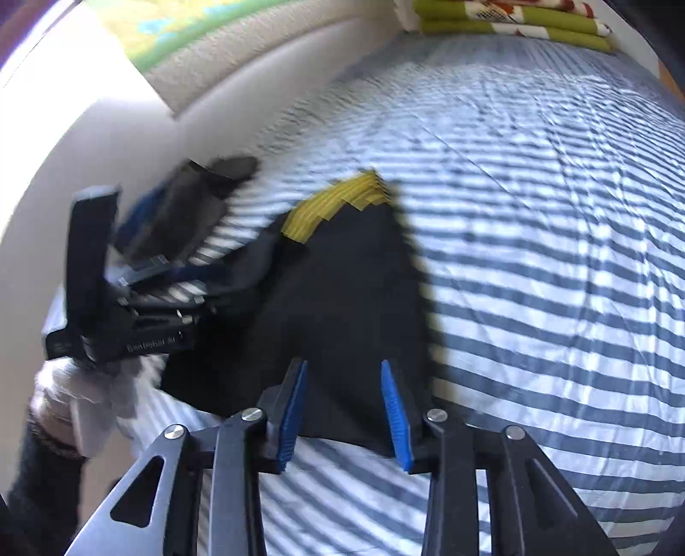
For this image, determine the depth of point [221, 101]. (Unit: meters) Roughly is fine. ~0.47 meters
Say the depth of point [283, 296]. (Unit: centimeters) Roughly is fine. ~26 centimeters
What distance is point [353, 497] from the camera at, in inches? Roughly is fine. ~6 inches
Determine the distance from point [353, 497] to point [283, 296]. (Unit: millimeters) ~190 millimeters
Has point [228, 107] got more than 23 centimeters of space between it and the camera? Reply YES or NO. YES
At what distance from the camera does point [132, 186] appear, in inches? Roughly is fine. ~16 inches
